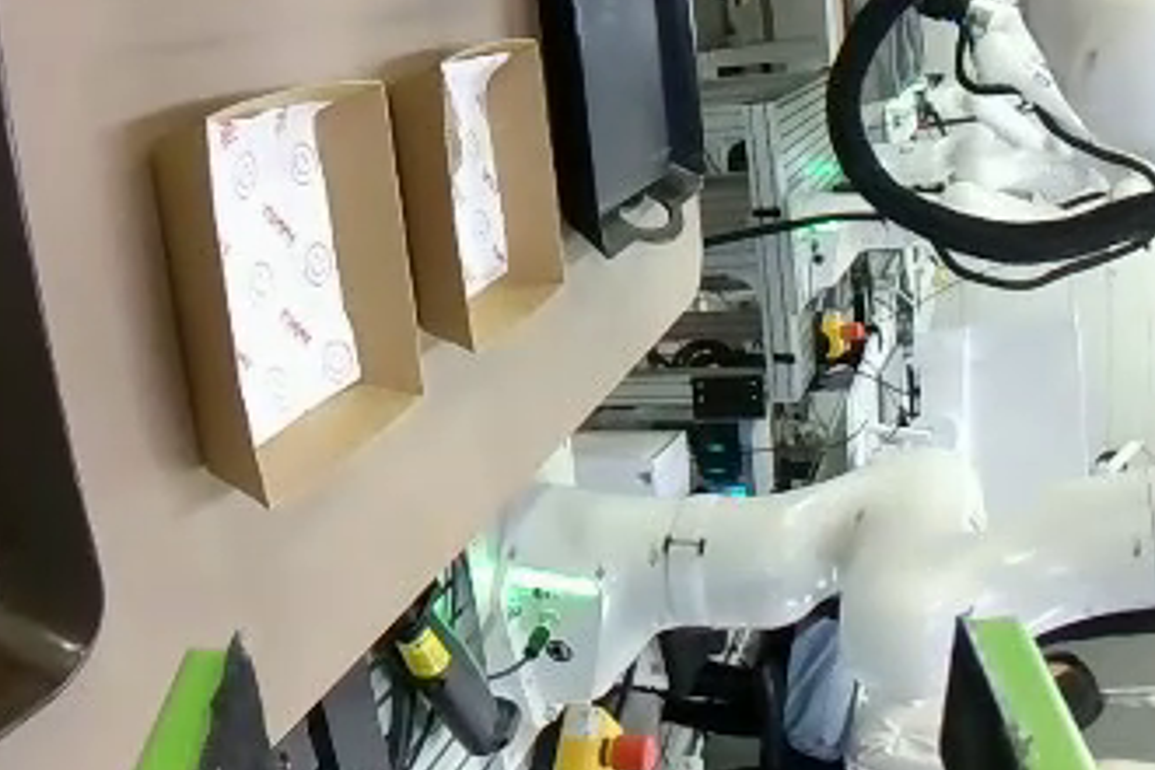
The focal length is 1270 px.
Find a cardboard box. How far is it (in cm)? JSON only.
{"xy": [278, 467], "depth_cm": 48.8}
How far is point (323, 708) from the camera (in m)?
0.760
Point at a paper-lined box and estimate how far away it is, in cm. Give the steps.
Position in the image: (278, 187)
Opposite edges: (265, 100), (322, 474)
Size in pixels = sqrt((322 - 265)^2 + (474 - 100)^2) = 378 px
Actual size: about 15.3 cm
Depth = focal length * actual size / size in pixels = 1270 * 15.3 / 378 = 51.4 cm
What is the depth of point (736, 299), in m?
2.628
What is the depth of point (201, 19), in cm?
45.8
